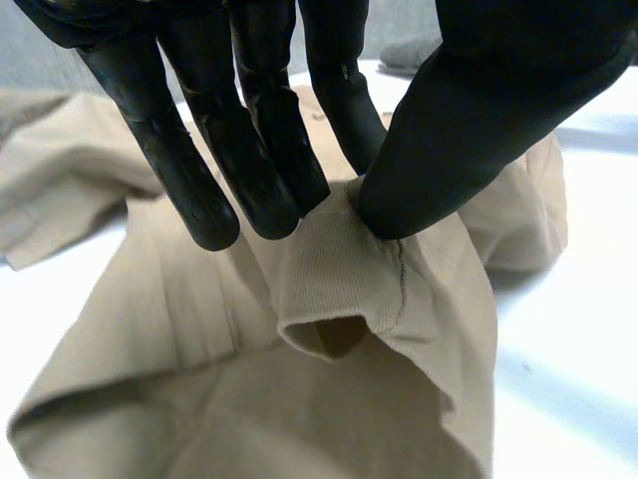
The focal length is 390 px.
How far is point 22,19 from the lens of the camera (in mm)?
588

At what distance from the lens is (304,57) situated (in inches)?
35.65

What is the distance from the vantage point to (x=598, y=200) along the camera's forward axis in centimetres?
30.9

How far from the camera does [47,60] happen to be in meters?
0.622

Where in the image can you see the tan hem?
(339, 289)

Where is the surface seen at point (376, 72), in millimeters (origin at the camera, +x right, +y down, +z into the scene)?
(112, -339, 775)

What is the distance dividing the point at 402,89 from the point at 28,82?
0.592m

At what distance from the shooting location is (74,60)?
0.644 m

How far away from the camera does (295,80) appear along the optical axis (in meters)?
0.845

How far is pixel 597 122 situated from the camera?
16.10 inches

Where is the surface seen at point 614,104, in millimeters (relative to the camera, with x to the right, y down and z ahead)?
(332, -156, 437)

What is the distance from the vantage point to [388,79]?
2.284 ft
